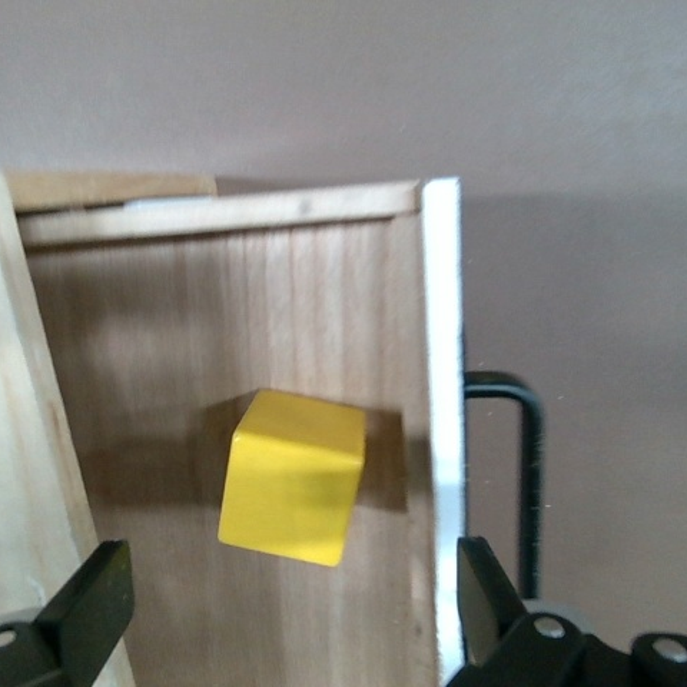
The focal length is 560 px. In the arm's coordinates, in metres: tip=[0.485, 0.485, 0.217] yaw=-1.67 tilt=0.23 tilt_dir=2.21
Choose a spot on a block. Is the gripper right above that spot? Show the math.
Block: at (294, 475)
Spot straight below the gripper: (318, 482)
Error right in the image ≈ -0.009 m
Error up in the image ≈ 0.002 m
Image right, in the arm's axes = (cos(yaw), sin(yaw)) = (cos(-1.67), sin(-1.67)) = (-0.099, -0.995)
Image up, in the arm's axes = (-sin(yaw), cos(yaw)) = (0.995, -0.099)
Move = error right * image right + error up * image up = -0.009 * (-0.099, -0.995) + 0.002 * (0.995, -0.099) = (0.003, 0.009) m
New position = tip + move = (0.485, 0.485) + (0.003, 0.009) = (0.488, 0.494) m
Length of the move = sqrt(0.003^2 + 0.009^2) = 0.009 m
Lined up (within 0.02 m)? 0.009 < 0.02, so yes
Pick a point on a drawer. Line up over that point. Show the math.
Drawer: at (299, 322)
Spot straight below the gripper: (318, 482)
Error right in the image ≈ -0.016 m
Error up in the image ≈ 0.049 m
Image right, in the arm's axes = (cos(yaw), sin(yaw)) = (cos(-1.67), sin(-1.67)) = (-0.099, -0.995)
Image up, in the arm's axes = (-sin(yaw), cos(yaw)) = (0.995, -0.099)
Move = error right * image right + error up * image up = -0.016 * (-0.099, -0.995) + 0.049 * (0.995, -0.099) = (0.050, 0.011) m
New position = tip + move = (0.485, 0.485) + (0.050, 0.011) = (0.535, 0.496) m
Length of the move = sqrt(0.050^2 + 0.011^2) = 0.051 m
Lined up already (within 0.02 m)? 0.051 >= 0.02, so no
